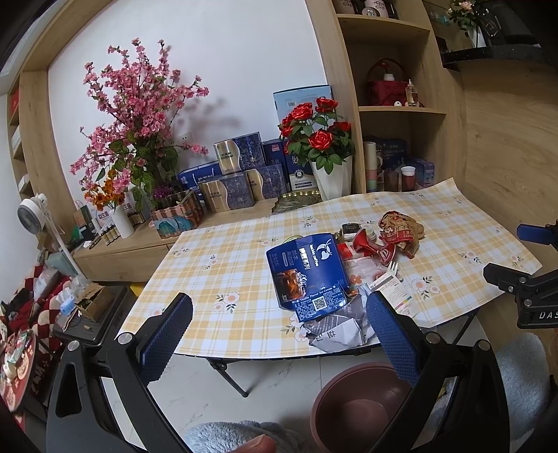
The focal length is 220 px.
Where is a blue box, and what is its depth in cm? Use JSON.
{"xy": [310, 282], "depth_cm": 42.7}
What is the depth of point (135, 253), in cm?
97.2
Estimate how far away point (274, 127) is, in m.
1.00
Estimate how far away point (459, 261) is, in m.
0.39
